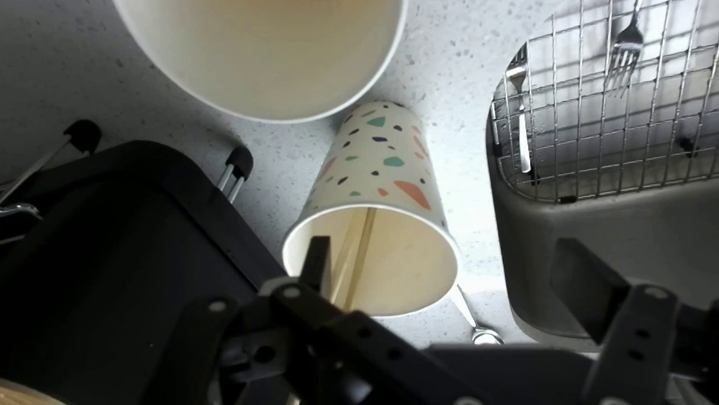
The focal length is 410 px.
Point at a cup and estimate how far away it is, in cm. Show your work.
Pixel: (375, 181)
Opposite edges: (316, 179), (458, 250)
Span in the image = √((458 − 316)² + (250 − 179)²) = 159 px
Actual span ≈ 7.9 cm
Distance = focal length × actual span ÷ span in the image = 410 × 7.9 ÷ 159 = 20.4 cm
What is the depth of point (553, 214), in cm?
58.4
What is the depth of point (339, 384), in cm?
10.0
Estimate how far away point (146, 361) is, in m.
0.175
